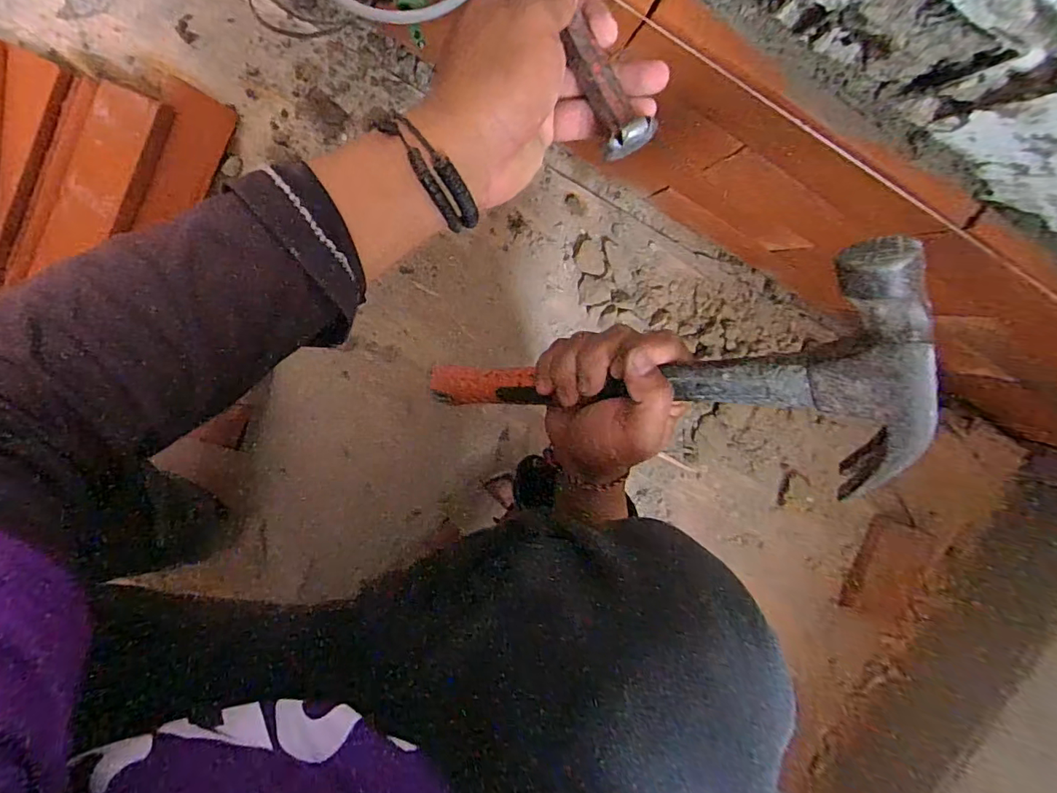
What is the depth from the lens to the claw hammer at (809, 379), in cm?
32.6
